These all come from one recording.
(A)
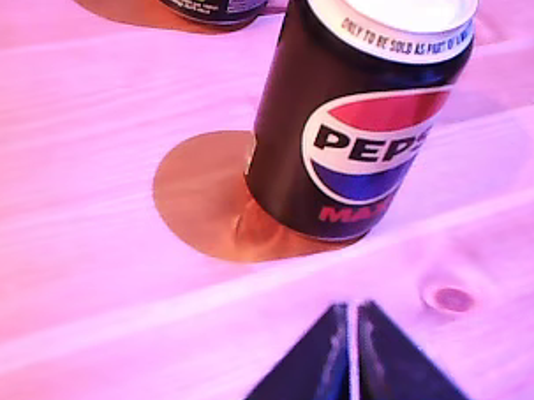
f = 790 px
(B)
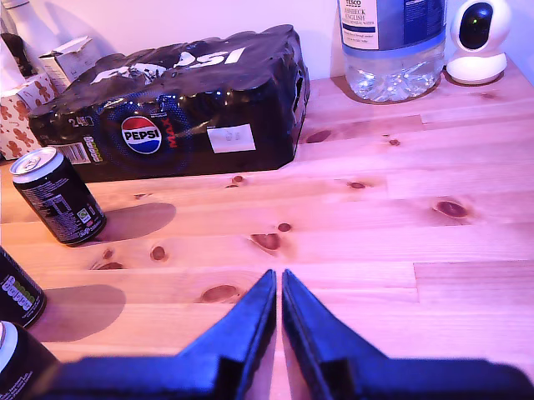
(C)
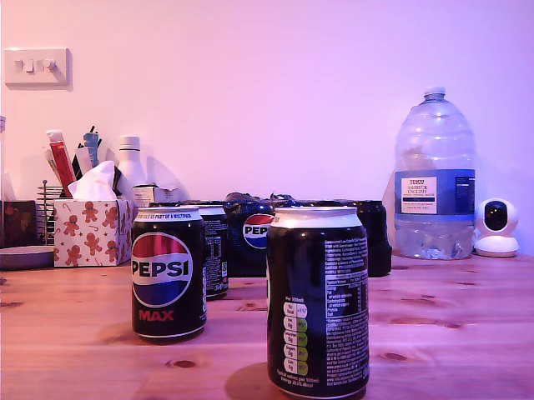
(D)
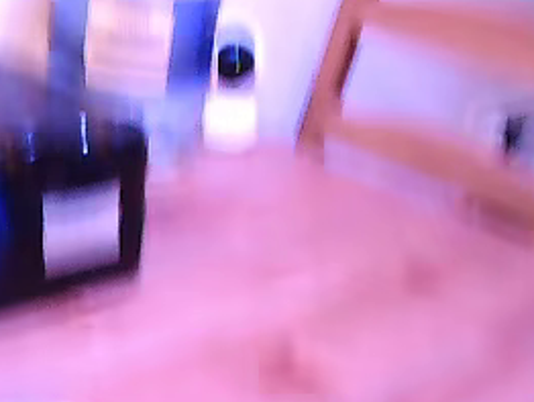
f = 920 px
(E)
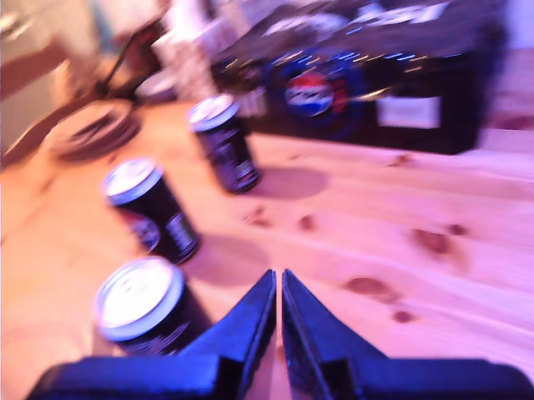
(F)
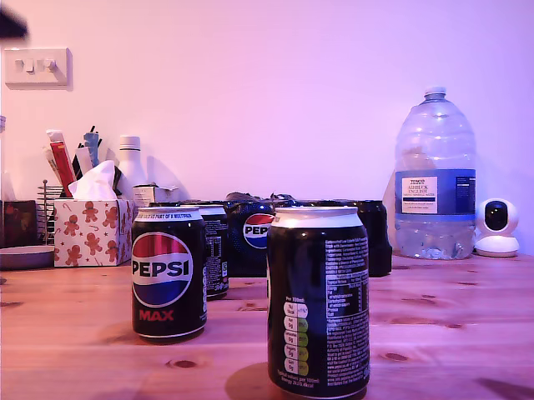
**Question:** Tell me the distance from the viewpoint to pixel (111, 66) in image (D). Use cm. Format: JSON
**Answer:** {"result_cm": 77.8}

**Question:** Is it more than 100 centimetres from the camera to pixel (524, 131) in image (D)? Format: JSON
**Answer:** {"result": true}

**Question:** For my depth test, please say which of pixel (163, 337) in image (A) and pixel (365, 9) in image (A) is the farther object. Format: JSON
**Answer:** {"result": "pixel (163, 337) in image (A)"}

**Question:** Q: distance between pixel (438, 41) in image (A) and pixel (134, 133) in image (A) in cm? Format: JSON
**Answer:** {"result_cm": 14.7}

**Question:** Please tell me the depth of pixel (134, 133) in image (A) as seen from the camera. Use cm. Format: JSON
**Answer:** {"result_cm": 34.3}

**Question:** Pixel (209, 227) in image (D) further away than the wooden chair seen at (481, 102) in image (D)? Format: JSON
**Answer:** {"result": false}

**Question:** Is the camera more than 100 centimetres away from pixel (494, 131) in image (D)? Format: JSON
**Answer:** {"result": true}

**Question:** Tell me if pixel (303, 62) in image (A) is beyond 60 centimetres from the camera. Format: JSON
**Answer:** {"result": false}

